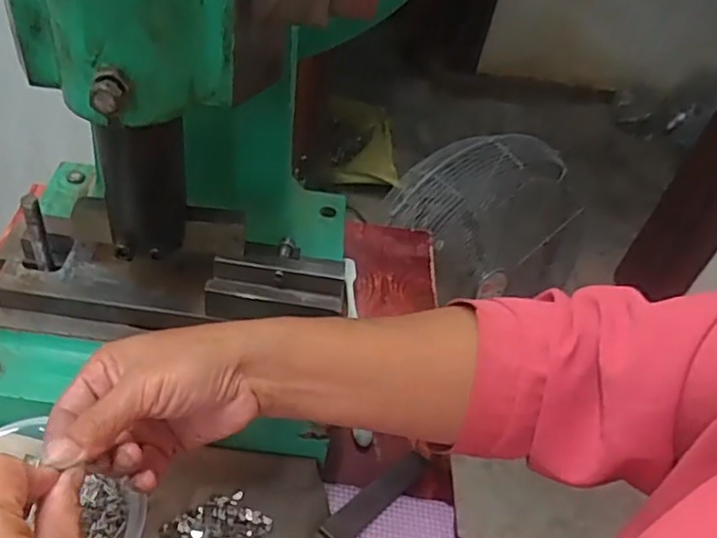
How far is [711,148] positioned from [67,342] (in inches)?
58.44

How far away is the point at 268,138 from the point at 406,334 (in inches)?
8.76

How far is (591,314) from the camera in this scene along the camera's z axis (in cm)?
36.7

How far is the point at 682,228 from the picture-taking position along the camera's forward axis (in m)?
1.59

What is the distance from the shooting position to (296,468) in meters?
0.39

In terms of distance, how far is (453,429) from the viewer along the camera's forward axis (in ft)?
1.20

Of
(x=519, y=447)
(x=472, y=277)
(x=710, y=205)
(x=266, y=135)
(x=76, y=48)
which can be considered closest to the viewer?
(x=76, y=48)

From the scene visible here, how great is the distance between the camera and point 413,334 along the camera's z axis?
1.174ft

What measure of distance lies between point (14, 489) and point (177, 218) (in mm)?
214

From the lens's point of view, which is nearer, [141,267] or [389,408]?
[389,408]

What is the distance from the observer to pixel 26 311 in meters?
0.40

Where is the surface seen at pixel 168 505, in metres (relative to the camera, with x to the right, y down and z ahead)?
(-0.120, 0.150, 0.373)

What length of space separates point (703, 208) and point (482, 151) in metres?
0.67

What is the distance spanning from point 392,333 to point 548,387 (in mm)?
88

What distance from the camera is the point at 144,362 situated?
0.30 meters

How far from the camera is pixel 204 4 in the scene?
0.30 metres

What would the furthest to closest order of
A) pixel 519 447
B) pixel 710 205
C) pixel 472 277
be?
1. pixel 710 205
2. pixel 472 277
3. pixel 519 447

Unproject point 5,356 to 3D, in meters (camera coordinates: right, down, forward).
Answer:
(-0.234, 0.057, 0.386)

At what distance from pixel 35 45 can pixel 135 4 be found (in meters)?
0.08

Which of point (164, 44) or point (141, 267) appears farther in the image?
point (141, 267)

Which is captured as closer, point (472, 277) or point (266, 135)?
point (266, 135)

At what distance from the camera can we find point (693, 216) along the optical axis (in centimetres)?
157.7

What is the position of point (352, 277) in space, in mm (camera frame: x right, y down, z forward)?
(-8, 10, 567)
